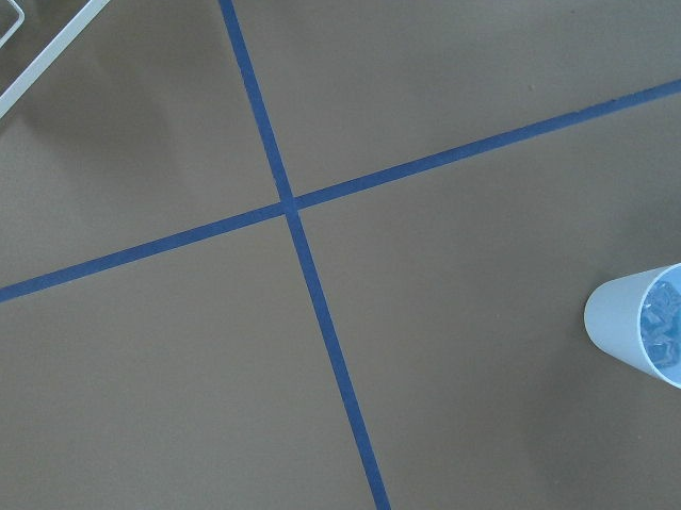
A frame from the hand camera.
The spot at pixel 367,110 — depth (inches)?
Answer: 15.1in
How far back from the lens is the spot at pixel 380,136 (inches)?
Answer: 15.0in
At what distance from the camera does the spot at pixel 271,455 appear (inches)?
Answer: 14.3in
The spot at pixel 217,235 is how far from the camera (inches)?
Answer: 14.7in
what is distance between the spot at pixel 367,110 and the spot at pixel 35,366
Give it in inches.
Answer: 12.3in
i need the depth for the spot at pixel 71,157
Give it in inches.
Answer: 14.7in
how far apart the spot at pixel 71,157 and the spot at pixel 217,235
Give it in inches.
Answer: 5.0in
